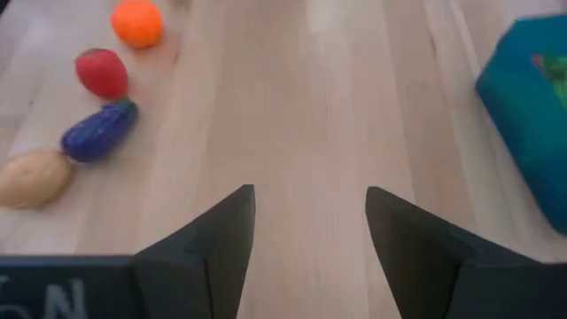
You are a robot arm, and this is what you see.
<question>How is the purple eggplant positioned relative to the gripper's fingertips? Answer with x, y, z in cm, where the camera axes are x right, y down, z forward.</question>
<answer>(-17.4, -3.5, 13.5)</answer>
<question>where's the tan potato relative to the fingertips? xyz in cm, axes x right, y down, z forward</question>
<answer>(-20.7, -0.7, 11.9)</answer>
